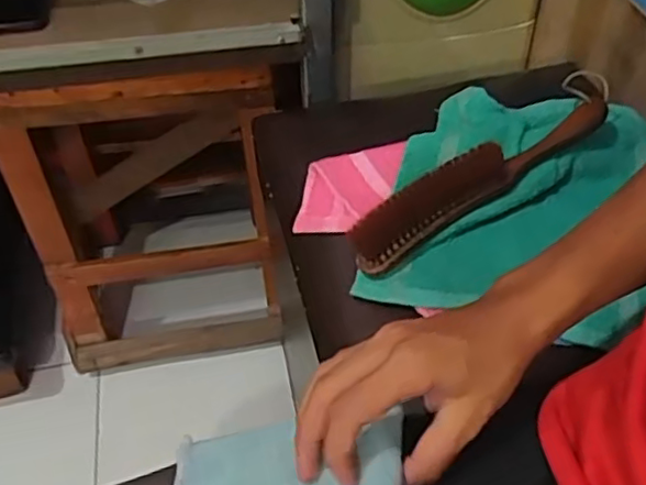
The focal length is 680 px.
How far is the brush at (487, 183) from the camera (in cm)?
58.7
